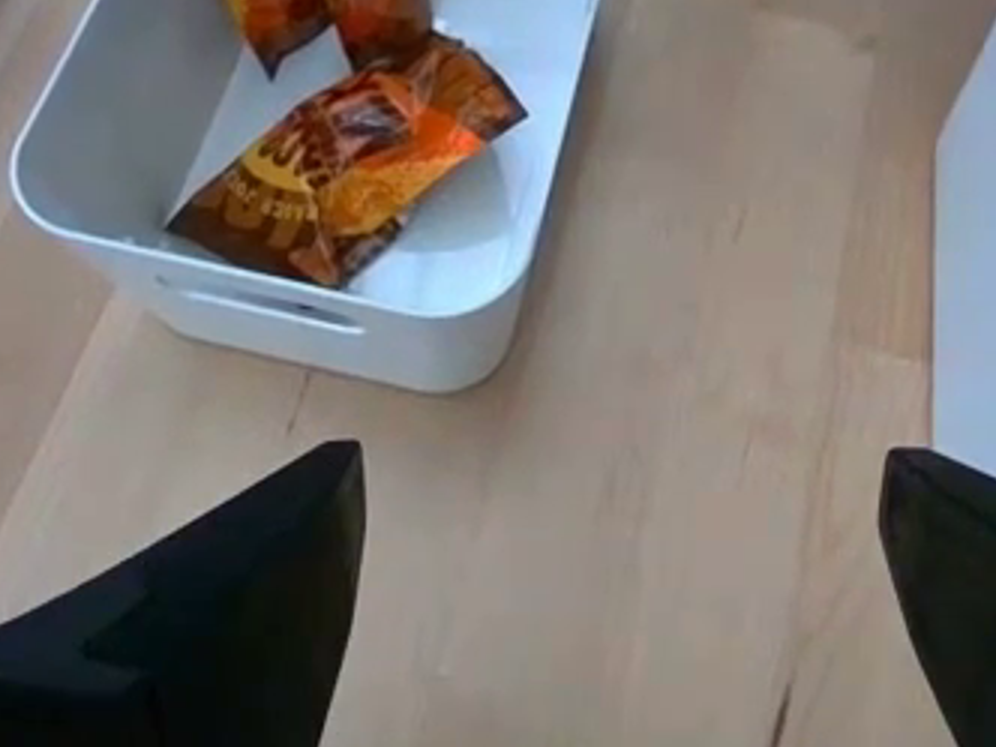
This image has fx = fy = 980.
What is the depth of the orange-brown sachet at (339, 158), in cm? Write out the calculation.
Real size ≈ 5.2 cm
Opposite edges: (296, 109), (401, 229)
Size in pixels = √((401 − 296)² + (229 − 109)²) = 159 px
Distance from the camera = focal length × real size ÷ size in pixels = 980 × 5.2 ÷ 159 = 32.1 cm
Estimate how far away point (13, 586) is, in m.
0.287
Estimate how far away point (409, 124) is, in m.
0.319
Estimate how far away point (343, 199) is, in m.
0.317
